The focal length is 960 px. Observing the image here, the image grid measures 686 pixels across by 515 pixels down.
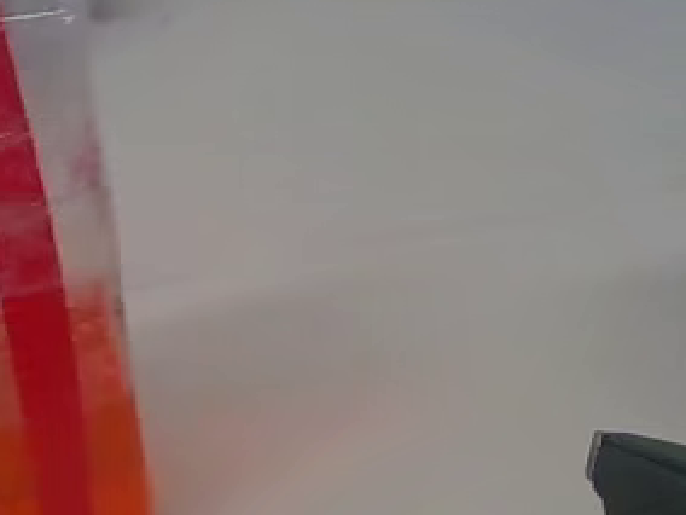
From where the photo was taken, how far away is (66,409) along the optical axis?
177 mm

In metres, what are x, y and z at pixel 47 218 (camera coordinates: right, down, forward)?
(-0.050, -0.007, 0.160)

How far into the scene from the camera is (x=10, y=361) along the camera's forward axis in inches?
6.67

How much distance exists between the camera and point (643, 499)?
0.311 feet

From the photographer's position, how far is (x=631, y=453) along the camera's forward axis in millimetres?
97

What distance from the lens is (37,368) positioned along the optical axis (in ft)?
0.563

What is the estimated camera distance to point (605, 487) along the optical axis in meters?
0.103

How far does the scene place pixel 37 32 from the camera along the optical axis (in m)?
0.147

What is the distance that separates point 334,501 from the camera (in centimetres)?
21.9

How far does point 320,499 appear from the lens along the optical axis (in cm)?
21.9

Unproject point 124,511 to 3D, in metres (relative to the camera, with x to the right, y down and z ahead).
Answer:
(-0.046, 0.054, 0.194)
